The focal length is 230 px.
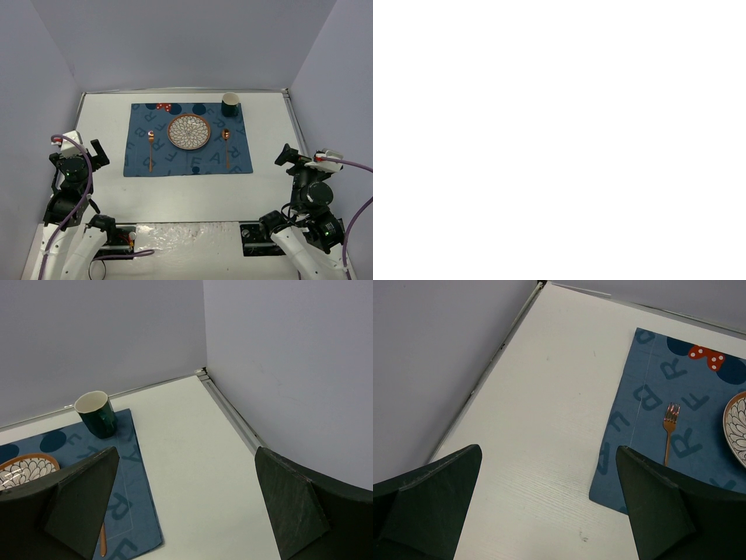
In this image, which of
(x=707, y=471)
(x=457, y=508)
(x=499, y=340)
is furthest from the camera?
(x=499, y=340)

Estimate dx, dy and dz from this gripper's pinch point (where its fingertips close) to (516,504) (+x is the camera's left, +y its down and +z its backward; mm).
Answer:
(62, 117, -228)

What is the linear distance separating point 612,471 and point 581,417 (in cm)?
11.7

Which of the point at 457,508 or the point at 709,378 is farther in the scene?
the point at 709,378

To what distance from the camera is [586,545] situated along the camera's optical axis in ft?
1.162

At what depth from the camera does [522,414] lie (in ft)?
1.468

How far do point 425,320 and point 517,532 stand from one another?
0.350 metres

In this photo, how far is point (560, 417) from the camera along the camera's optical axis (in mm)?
445

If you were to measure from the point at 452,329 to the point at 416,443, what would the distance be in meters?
0.209

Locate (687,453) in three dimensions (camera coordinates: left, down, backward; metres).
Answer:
(-0.242, 0.057, -0.420)

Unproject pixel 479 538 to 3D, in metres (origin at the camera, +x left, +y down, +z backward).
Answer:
(0.122, 0.181, -0.354)

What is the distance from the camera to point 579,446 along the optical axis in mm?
421

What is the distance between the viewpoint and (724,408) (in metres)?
0.463

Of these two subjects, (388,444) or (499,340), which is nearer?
(388,444)

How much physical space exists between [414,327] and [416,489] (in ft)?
1.045

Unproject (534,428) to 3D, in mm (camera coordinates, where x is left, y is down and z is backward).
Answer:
(43, 8, -435)

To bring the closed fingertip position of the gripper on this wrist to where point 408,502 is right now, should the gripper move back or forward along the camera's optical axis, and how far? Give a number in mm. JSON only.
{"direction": "back", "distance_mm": 72}

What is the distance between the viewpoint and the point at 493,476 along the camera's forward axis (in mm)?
395

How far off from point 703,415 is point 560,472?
0.309m

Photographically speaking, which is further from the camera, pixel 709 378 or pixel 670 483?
pixel 709 378

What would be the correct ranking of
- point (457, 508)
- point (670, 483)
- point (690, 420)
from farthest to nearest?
point (690, 420)
point (457, 508)
point (670, 483)

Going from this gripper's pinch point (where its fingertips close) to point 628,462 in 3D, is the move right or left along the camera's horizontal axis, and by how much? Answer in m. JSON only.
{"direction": "right", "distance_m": 0.045}

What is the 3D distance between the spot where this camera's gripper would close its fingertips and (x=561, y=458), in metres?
0.266

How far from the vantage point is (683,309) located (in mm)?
584

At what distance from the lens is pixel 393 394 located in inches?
12.58

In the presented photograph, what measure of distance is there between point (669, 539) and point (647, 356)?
501 millimetres

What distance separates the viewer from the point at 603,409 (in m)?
0.455
